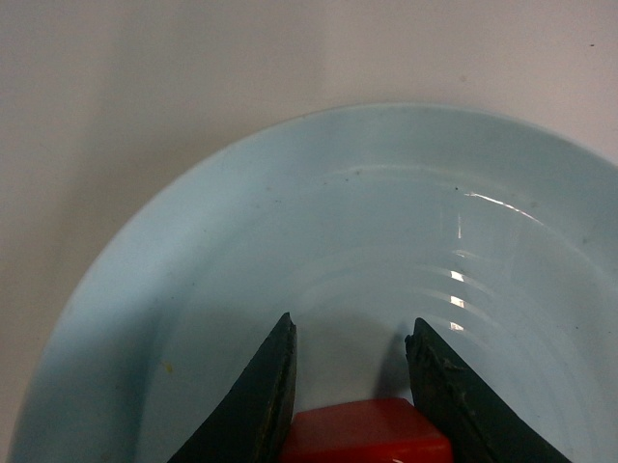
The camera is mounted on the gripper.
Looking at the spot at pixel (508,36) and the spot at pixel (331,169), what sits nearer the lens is the spot at pixel (331,169).
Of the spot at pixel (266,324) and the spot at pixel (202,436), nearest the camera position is the spot at pixel (202,436).
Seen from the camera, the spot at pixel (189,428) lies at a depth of 10.2 cm.
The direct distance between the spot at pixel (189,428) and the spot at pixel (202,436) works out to 4.6 cm.
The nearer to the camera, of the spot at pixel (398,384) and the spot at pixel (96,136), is the spot at pixel (398,384).
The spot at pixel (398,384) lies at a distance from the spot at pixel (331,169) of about 6.2 cm.
